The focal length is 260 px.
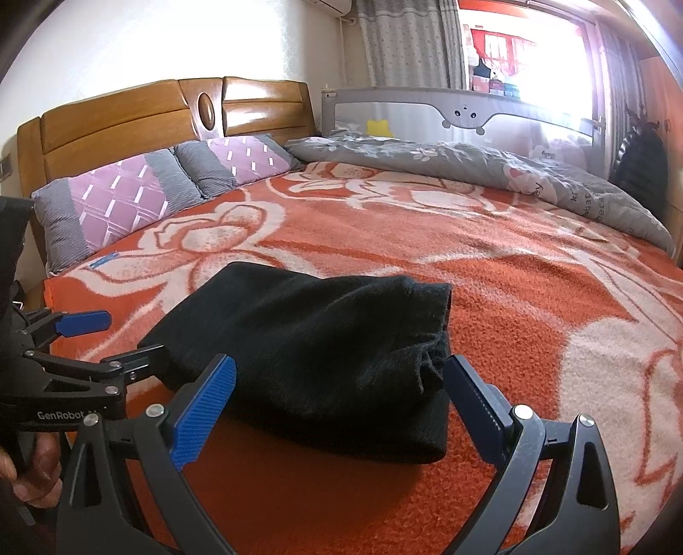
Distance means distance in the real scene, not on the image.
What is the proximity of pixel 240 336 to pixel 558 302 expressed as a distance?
385 millimetres

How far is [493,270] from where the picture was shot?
13.59 inches

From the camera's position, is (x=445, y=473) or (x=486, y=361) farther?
(x=486, y=361)

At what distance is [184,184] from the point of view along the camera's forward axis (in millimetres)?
794

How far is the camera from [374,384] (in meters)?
0.136

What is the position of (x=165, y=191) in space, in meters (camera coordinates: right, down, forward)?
(-0.595, -0.310, 0.724)

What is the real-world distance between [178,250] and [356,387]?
50.8 centimetres

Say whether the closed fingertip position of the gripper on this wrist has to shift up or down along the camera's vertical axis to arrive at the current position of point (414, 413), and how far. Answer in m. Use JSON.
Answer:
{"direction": "down", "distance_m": 0.041}

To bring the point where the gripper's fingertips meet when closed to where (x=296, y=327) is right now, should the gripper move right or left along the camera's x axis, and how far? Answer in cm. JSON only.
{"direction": "left", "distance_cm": 3.0}

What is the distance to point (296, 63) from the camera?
1390 millimetres

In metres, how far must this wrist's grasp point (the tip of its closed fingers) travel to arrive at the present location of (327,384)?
0.032

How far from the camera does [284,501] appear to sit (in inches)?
4.79

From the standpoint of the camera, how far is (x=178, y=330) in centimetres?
18.0

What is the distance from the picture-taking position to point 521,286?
30.8cm

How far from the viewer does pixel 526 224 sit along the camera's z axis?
50.8cm

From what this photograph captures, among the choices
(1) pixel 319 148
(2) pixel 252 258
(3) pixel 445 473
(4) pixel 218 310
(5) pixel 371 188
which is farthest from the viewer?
(1) pixel 319 148

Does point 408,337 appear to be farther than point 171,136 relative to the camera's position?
No

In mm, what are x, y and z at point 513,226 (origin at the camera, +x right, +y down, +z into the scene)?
(405, -127, 501)

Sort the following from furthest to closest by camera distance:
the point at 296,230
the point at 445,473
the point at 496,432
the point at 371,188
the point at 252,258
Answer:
the point at 371,188 → the point at 296,230 → the point at 252,258 → the point at 445,473 → the point at 496,432

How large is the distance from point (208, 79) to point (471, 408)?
1.472 meters

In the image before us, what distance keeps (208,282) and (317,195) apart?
21.82 inches

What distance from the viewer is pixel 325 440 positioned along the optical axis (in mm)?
145

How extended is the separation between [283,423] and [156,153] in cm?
106.8

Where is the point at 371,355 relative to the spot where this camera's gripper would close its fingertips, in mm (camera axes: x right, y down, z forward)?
(19, 9, 27)

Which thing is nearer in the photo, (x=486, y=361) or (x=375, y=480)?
(x=375, y=480)

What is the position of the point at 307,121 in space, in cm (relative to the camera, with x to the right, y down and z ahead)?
(-21.2, -112.0, 158.9)

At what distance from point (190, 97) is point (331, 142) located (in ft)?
2.467
